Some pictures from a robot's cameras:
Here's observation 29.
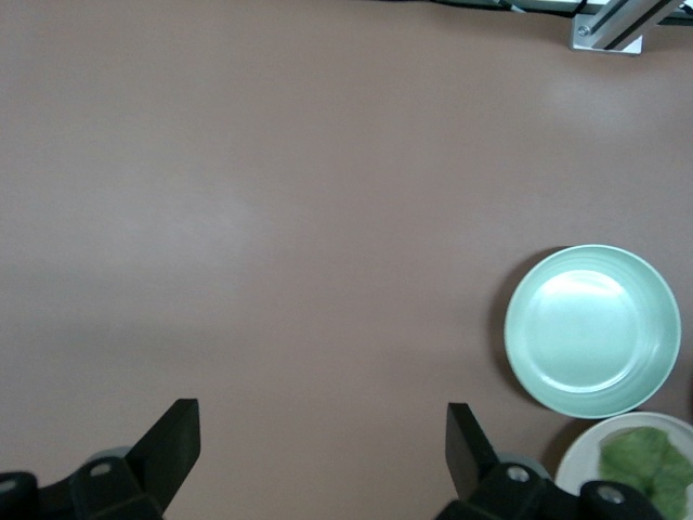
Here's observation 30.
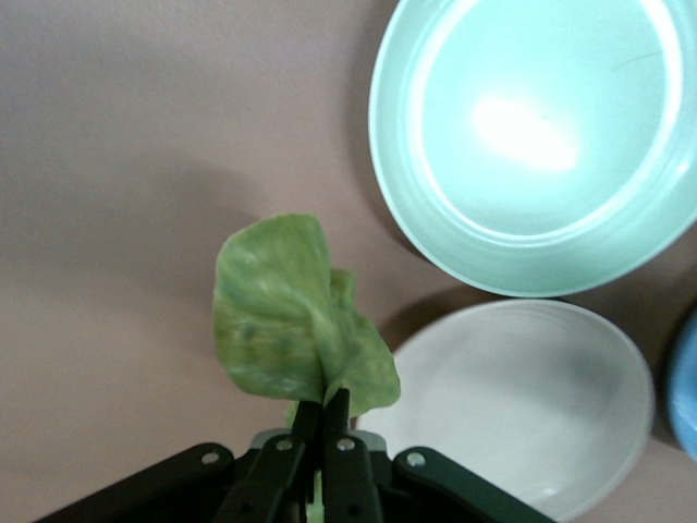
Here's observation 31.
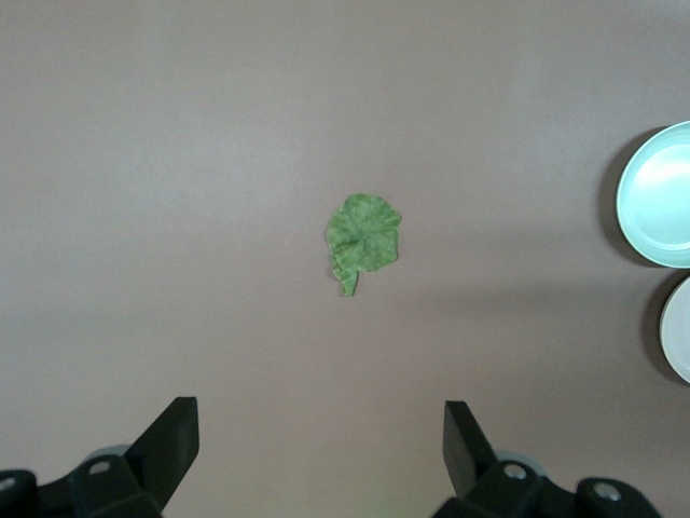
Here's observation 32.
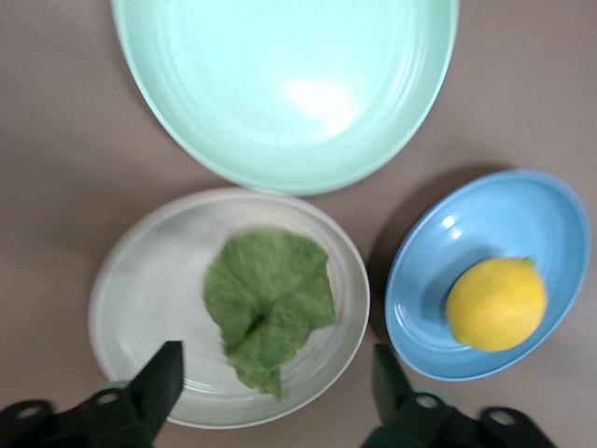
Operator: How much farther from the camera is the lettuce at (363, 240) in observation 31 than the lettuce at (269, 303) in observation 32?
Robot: 34.1 centimetres
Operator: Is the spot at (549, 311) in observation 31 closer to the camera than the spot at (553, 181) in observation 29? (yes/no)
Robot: no
